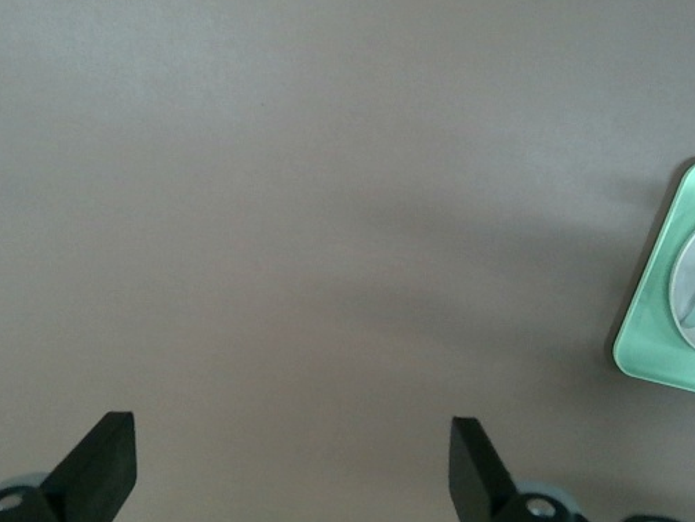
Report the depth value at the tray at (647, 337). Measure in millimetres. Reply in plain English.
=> Relative to the camera, the tray at (647, 337) sits at a depth of 640 millimetres.
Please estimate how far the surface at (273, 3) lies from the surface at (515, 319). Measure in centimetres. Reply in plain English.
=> Taking depth into account, the surface at (273, 3) and the surface at (515, 319) are 43.3 centimetres apart.
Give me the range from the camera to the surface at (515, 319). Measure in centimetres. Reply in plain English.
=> The z-distance from the camera to the surface at (515, 319) is 62.7 centimetres.
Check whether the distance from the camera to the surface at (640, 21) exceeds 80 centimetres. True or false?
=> false
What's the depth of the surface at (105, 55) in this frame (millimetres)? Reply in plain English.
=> The z-distance from the camera to the surface at (105, 55) is 520 millimetres.
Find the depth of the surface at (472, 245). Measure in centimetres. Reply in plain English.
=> In camera coordinates, the surface at (472, 245) has a depth of 60.2 centimetres.
